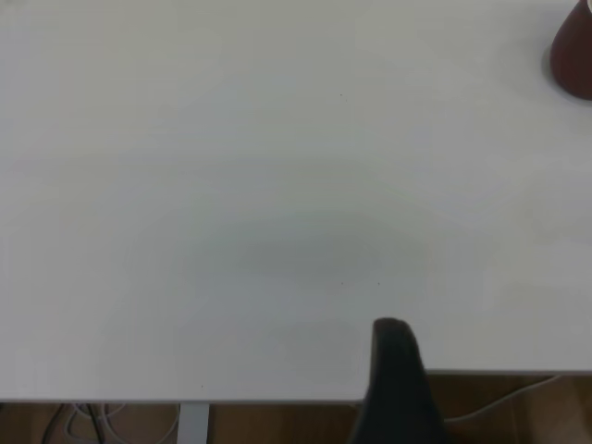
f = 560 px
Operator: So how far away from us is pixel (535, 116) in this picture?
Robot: 56.2 cm
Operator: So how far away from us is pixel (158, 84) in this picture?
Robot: 57.7 cm
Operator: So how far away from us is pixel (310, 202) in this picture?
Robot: 52.1 cm
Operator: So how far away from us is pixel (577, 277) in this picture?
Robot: 49.0 cm
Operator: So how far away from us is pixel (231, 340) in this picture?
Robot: 46.5 cm
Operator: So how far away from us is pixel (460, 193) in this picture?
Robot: 52.5 cm
